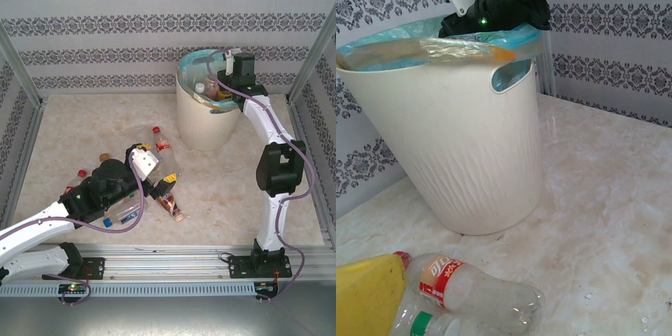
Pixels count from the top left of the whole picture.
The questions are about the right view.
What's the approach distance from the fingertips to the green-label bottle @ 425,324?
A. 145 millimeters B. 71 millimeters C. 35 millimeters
A
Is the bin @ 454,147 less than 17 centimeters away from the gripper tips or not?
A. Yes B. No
B
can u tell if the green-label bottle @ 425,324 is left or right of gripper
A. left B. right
A
